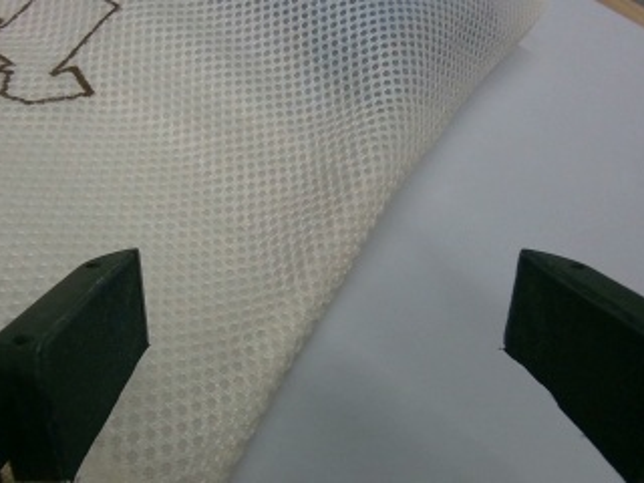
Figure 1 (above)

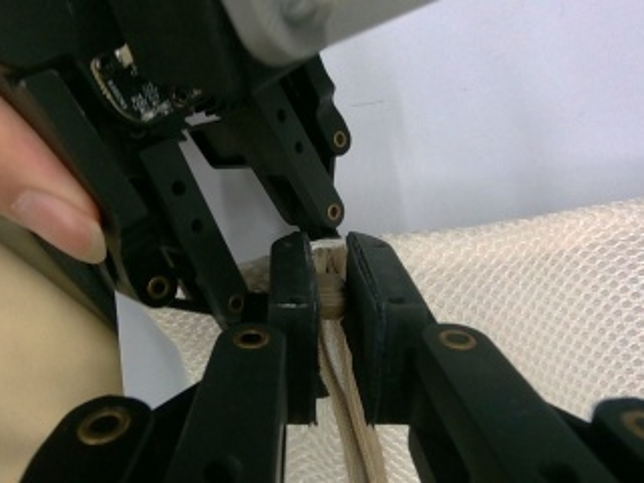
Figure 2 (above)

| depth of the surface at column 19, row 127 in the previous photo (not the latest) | 5.9 inches. |
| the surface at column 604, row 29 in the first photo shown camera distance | 13.0 inches. |
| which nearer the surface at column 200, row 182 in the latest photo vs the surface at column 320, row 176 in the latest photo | The surface at column 320, row 176 in the latest photo. |
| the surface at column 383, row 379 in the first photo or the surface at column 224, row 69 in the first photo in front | The surface at column 383, row 379 in the first photo. |
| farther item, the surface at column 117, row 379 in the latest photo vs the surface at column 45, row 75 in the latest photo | The surface at column 117, row 379 in the latest photo. |
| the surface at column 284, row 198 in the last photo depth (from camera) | 5.7 inches. |
